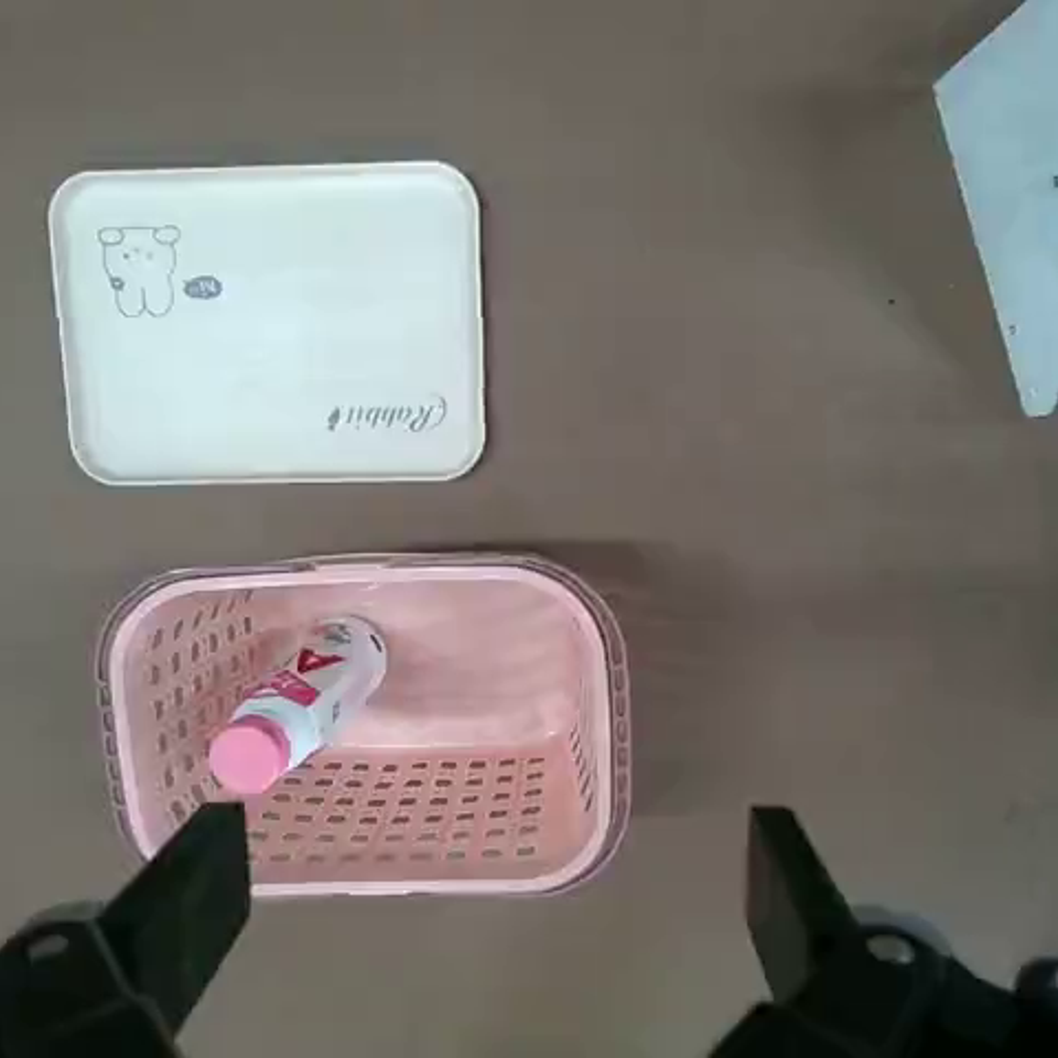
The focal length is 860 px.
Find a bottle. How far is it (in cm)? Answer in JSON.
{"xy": [292, 715], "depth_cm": 48.3}
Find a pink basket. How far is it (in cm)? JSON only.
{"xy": [479, 781], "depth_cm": 61.1}
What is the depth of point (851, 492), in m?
0.622
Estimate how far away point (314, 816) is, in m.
0.576
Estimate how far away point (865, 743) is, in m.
0.649
